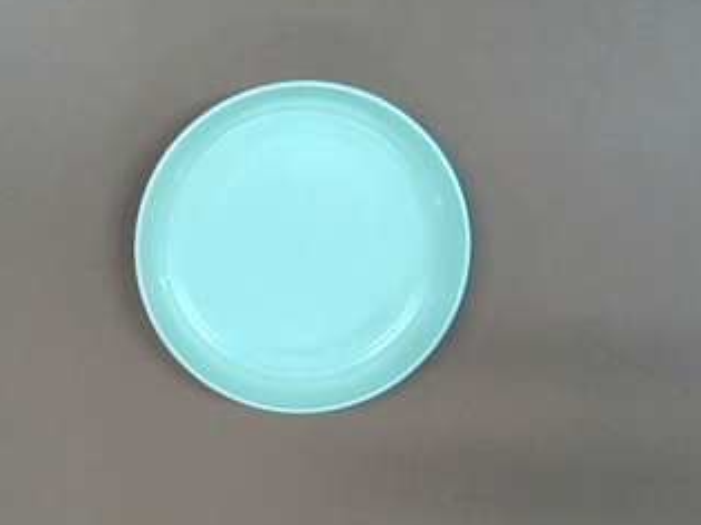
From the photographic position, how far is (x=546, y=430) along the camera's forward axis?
1.877 ft

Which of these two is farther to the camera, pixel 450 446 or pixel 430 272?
pixel 450 446

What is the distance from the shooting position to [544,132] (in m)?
0.540

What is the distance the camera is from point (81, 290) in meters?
0.525

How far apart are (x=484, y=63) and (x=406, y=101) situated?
0.164ft

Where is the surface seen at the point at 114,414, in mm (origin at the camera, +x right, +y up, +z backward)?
(-153, -99, -540)

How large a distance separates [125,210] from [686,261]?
13.75 inches

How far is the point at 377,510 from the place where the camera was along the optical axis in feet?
1.869

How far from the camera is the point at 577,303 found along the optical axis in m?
0.560

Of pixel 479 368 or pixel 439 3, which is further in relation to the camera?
pixel 479 368

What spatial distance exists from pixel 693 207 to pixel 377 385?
222mm

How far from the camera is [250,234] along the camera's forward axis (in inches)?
20.72

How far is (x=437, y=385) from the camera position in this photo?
55.9 cm

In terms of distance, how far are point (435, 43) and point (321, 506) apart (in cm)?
30.0

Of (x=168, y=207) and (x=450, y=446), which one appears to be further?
(x=450, y=446)

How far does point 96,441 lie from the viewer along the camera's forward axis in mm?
542

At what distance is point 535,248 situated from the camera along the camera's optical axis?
55.1cm

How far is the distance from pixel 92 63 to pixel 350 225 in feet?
0.595

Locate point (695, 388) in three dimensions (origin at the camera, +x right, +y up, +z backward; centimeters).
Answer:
(22.1, -8.2, -57.8)

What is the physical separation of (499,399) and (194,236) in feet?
0.727

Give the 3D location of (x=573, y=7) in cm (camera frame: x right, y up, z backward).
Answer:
(12.7, 14.7, -53.0)
